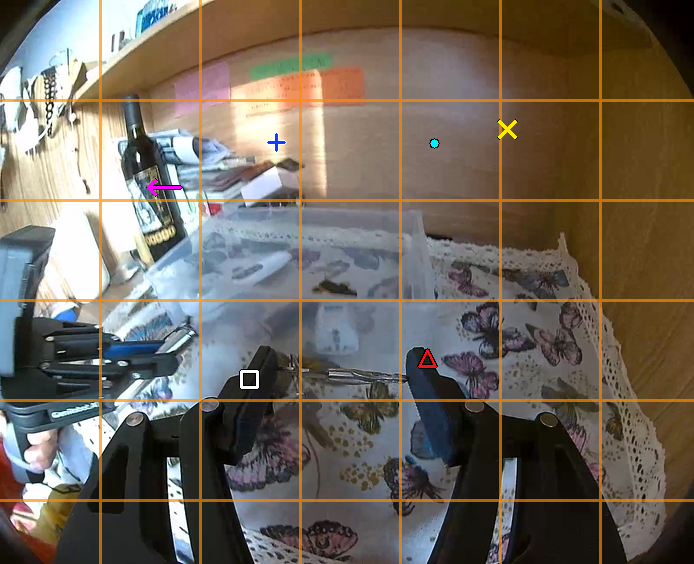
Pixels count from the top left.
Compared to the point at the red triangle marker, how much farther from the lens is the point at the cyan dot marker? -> approximately 228 millimeters
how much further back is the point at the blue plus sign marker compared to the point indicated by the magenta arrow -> approximately 102 millimeters
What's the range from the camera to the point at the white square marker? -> approximately 89 millimeters
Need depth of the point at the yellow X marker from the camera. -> approximately 277 millimeters
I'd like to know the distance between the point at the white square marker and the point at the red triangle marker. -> approximately 70 millimeters
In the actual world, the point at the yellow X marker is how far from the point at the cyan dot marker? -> approximately 117 millimeters
